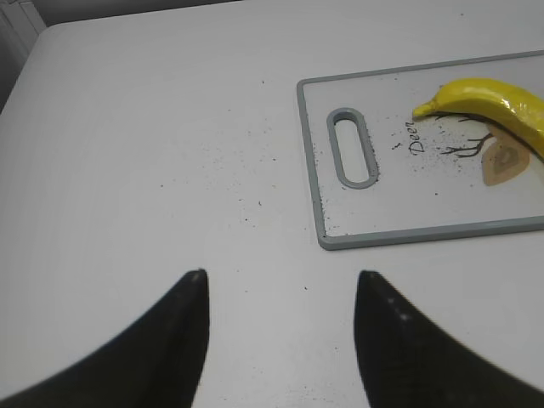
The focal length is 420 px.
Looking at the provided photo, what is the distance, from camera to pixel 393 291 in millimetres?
104

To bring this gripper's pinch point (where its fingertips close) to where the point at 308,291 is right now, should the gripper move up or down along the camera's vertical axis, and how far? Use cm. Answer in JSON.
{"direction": "down", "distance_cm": 5.1}

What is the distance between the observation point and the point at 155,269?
0.37m

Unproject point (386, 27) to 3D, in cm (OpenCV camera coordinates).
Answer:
(14.7, -21.6, 55.5)

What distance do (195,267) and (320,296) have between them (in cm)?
11.3

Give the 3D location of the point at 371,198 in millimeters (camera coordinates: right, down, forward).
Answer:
(90, 7, 388)

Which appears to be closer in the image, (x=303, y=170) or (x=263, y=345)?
(x=263, y=345)

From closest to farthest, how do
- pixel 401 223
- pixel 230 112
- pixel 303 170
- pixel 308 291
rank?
1. pixel 308 291
2. pixel 401 223
3. pixel 303 170
4. pixel 230 112

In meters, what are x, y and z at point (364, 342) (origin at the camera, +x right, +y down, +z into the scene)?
(0.023, 0.039, 0.109)

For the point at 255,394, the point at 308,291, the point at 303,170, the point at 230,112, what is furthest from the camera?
the point at 230,112

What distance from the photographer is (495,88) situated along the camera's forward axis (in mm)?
414

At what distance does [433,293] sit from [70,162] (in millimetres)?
392

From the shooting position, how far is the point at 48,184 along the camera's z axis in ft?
1.46

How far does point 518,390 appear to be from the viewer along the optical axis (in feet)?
0.21

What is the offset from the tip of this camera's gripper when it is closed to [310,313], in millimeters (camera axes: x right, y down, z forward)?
(27, 66, 216)

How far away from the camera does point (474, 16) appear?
0.55 meters

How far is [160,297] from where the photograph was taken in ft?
1.17

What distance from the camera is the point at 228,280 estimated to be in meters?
0.36

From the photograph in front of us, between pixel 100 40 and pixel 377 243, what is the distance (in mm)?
491

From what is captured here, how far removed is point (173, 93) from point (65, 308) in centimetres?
27.7

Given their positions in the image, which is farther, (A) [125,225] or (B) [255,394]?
(A) [125,225]

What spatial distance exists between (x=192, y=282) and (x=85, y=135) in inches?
17.21

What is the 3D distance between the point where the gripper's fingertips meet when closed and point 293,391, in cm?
21.6

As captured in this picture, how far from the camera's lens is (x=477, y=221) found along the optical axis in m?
0.37

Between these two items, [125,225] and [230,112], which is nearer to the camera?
[125,225]

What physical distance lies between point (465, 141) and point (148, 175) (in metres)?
0.33

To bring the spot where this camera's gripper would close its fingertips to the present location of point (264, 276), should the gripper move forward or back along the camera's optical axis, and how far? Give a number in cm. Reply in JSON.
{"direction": "forward", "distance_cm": 23.9}
